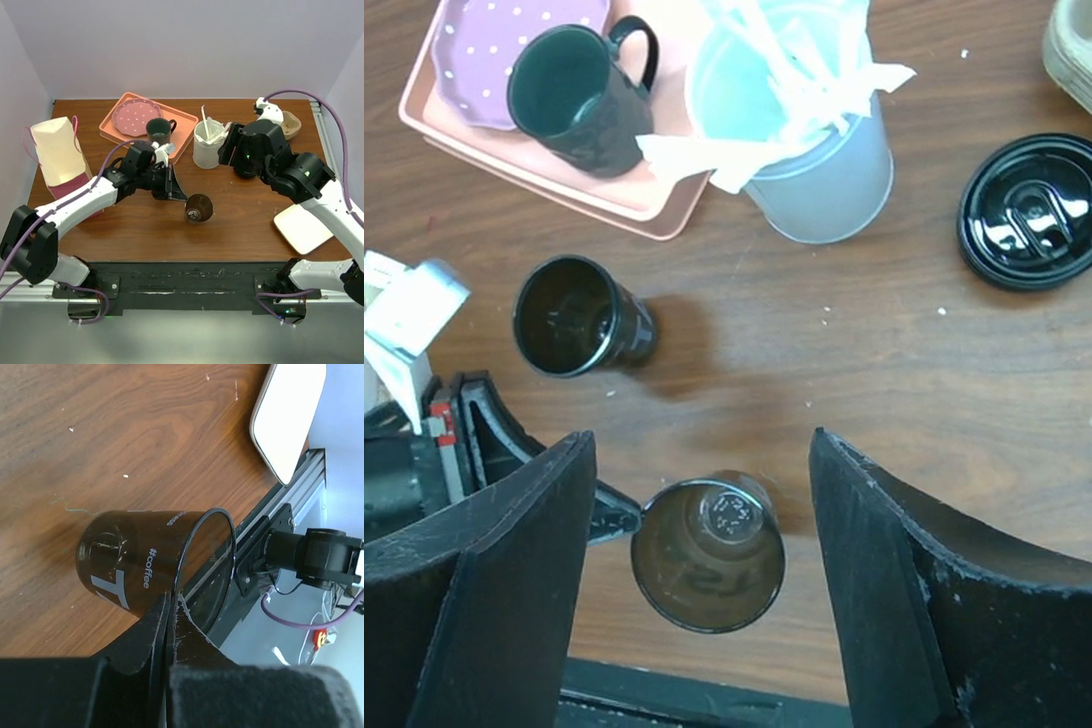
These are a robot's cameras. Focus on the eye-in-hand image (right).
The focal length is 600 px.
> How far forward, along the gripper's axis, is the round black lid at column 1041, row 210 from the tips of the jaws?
approximately 22.9 cm
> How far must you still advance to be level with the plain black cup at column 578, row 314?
approximately 27.0 cm
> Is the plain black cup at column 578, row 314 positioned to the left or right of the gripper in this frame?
left
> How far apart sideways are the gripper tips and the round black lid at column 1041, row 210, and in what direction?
right: 20.7 cm
